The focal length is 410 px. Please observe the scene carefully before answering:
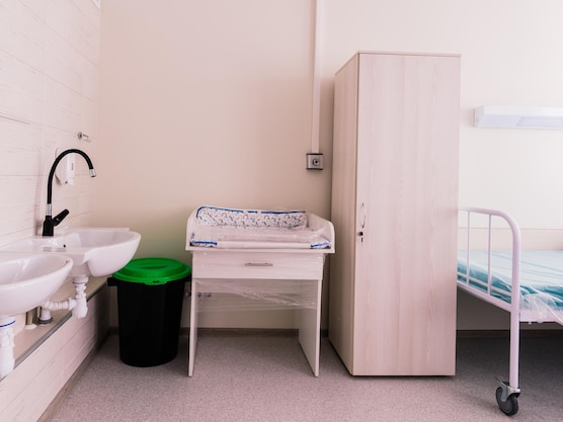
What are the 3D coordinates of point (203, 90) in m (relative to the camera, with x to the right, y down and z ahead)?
(-0.51, -0.78, 2.68)

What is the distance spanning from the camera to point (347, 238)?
7.66 feet

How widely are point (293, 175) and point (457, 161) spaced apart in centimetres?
100

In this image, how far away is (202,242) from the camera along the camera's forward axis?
2062 mm

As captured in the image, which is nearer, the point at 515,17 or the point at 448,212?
the point at 448,212

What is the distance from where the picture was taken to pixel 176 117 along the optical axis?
2.66 meters

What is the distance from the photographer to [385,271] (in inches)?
87.7

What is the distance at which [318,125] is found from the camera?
2.72 m

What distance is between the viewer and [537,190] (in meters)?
2.89

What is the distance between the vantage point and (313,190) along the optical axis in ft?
9.04

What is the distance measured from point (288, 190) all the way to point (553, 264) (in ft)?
5.27

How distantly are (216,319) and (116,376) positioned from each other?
2.46ft

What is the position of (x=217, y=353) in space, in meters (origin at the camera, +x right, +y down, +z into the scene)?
(-0.39, 0.86, 2.47)

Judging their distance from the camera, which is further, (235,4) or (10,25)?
(235,4)

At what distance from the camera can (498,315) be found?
9.51 ft

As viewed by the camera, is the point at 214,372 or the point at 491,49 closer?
the point at 214,372

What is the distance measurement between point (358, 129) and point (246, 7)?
3.94 ft

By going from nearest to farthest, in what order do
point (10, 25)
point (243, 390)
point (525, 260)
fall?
point (10, 25), point (243, 390), point (525, 260)

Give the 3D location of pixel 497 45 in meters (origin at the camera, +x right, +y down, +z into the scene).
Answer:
(1.46, -1.12, 2.84)

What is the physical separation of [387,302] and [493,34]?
78.0 inches

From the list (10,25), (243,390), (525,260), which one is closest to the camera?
(10,25)

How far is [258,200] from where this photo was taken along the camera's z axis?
8.99 feet

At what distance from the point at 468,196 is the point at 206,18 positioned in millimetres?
2105
